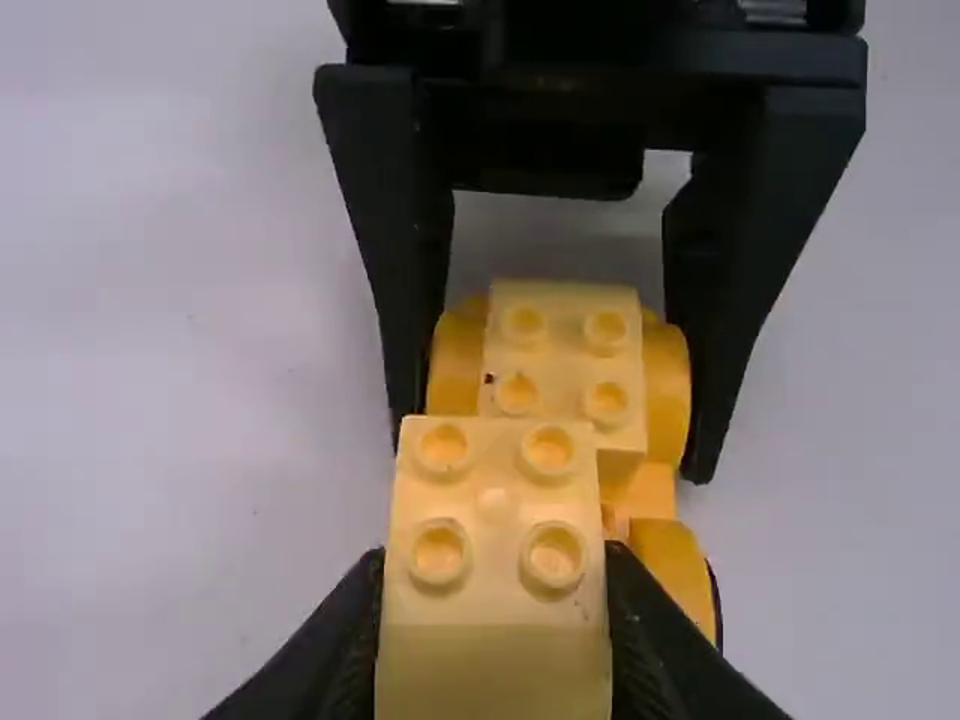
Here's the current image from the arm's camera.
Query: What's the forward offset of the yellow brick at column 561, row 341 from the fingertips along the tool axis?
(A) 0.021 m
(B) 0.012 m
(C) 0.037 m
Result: C
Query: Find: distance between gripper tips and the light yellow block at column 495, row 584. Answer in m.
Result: 0.013 m
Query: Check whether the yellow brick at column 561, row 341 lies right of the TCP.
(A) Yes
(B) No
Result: A
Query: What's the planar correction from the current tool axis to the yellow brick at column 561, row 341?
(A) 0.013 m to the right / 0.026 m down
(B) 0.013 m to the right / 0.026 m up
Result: B
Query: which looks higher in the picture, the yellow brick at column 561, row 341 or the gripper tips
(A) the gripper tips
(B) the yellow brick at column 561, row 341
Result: B
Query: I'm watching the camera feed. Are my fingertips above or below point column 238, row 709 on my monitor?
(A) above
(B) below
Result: A
